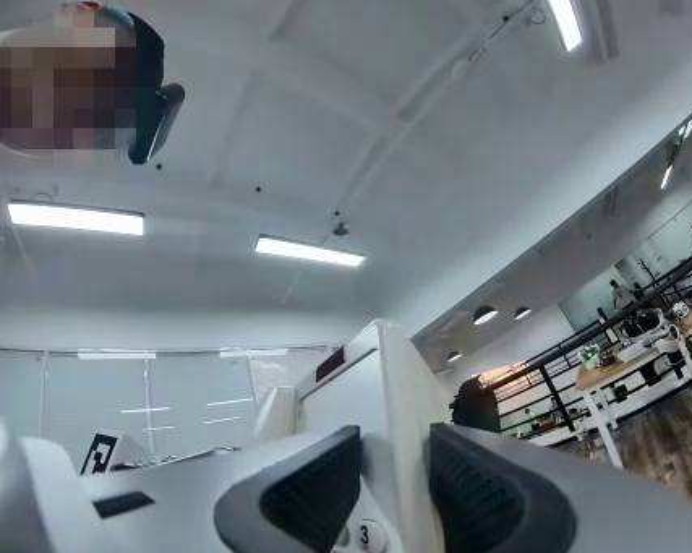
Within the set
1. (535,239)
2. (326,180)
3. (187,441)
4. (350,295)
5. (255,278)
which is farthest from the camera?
(350,295)

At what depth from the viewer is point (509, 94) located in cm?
239.2

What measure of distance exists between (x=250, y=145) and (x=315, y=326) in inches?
100.75

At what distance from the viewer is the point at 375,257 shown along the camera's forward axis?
171.31 inches

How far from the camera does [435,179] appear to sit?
3398 millimetres

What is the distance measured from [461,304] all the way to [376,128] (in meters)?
2.529

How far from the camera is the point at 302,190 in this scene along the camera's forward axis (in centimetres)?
311.3

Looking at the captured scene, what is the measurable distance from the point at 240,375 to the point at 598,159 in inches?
195.43

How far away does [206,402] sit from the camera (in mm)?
2397

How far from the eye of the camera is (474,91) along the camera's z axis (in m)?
2.388

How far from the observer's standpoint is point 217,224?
306.9cm

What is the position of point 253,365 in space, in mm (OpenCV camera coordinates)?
(-1174, 1072, 2909)

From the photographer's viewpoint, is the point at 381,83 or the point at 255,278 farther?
the point at 255,278

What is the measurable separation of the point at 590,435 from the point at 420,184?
12.591ft

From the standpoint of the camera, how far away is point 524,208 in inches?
101.06

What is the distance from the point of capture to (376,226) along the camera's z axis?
152.09 inches

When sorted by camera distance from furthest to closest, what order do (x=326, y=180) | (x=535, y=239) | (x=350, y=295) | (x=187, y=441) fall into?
(x=350, y=295) > (x=326, y=180) > (x=535, y=239) > (x=187, y=441)

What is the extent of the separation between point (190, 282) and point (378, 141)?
316.7 cm

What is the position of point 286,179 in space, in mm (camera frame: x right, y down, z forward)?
(-736, -1168, 2936)

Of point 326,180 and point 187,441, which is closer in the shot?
point 187,441

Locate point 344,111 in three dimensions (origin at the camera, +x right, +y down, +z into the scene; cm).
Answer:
(-7.2, -176.7, 244.0)

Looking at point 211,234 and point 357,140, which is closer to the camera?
point 357,140

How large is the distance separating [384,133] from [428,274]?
2.101 m
